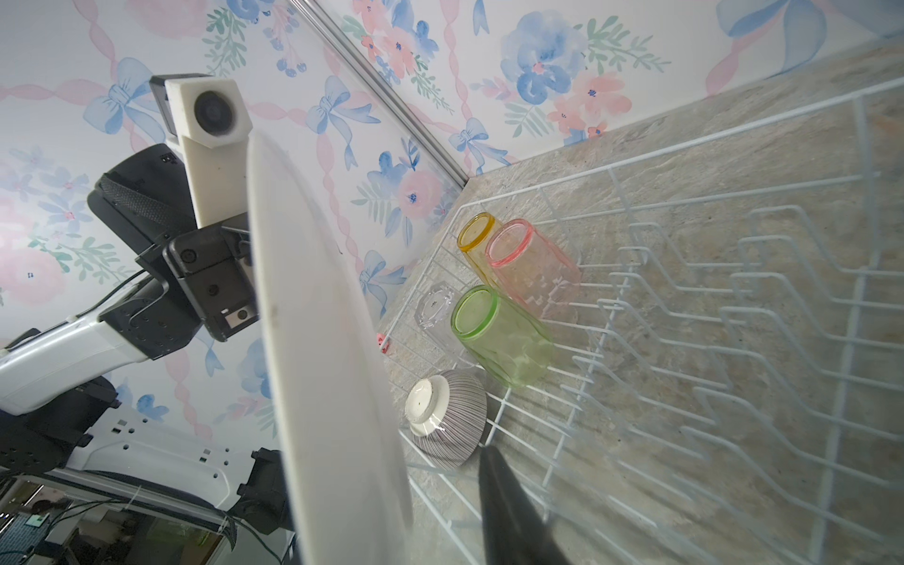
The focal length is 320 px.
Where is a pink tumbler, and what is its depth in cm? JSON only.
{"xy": [538, 273], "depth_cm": 35.1}
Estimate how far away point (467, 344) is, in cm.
32.7
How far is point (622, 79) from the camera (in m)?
0.482
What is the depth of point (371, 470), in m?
0.072
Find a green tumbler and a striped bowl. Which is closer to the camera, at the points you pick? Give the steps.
Green tumbler: pixel (504, 336), depth: about 31.7 cm
Striped bowl: pixel (447, 399), depth: about 35.5 cm
Depths: 31.7 < 35.5
Closer: green tumbler
